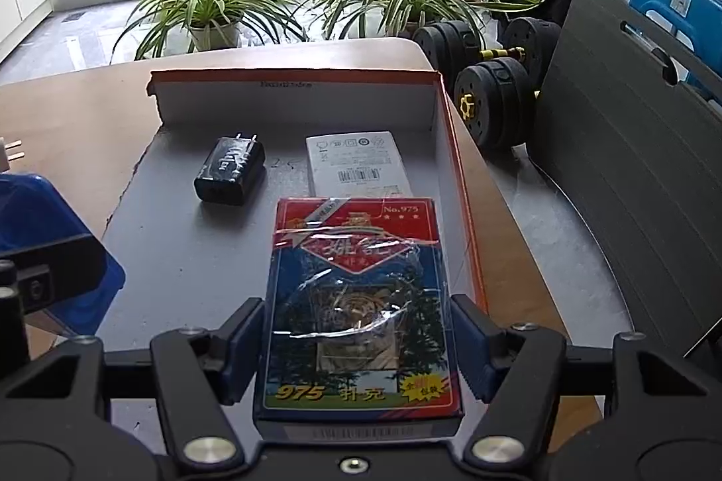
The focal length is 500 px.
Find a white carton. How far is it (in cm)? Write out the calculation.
Position in the image: (355, 160)
Opposite edges: (309, 168), (403, 163)
Apparent size = √((403 − 309)² + (168 − 163)²) = 94 px
True size ≈ 5.9 cm
Distance from the camera = focal length × true size ÷ apparent size = 500 × 5.9 ÷ 94 = 31.4 cm
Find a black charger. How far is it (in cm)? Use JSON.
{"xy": [231, 169], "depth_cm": 31.3}
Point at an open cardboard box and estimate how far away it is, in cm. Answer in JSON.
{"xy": [297, 85], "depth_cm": 36.7}
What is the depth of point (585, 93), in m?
0.783
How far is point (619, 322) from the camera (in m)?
0.682
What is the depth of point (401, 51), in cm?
49.5
